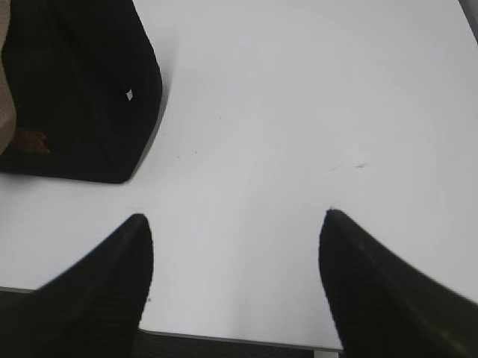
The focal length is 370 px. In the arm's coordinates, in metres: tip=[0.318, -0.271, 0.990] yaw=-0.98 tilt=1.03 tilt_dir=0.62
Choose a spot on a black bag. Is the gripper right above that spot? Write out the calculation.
Black bag: pixel (82, 97)
Where the gripper would land: (248, 351)
Error right in the picture ≈ -0.130 m
Error up in the picture ≈ 0.175 m
Picture right, in the arm's axes = (cos(yaw), sin(yaw)) = (cos(-0.98), sin(-0.98)) = (0.557, -0.830)
Picture up, in the arm's axes = (-sin(yaw), cos(yaw)) = (0.830, 0.557)
Move = error right × picture right + error up × picture up = -0.130 × (0.557, -0.830) + 0.175 × (0.830, 0.557) = (0.073, 0.205) m
New position = tip + move = (0.318, -0.271) + (0.073, 0.205) = (0.391, -0.066) m
Length of the move = √(0.073² + 0.205²) = 0.218 m
Lined up (within 0.02 m)? 0.218 ≥ 0.02, so no
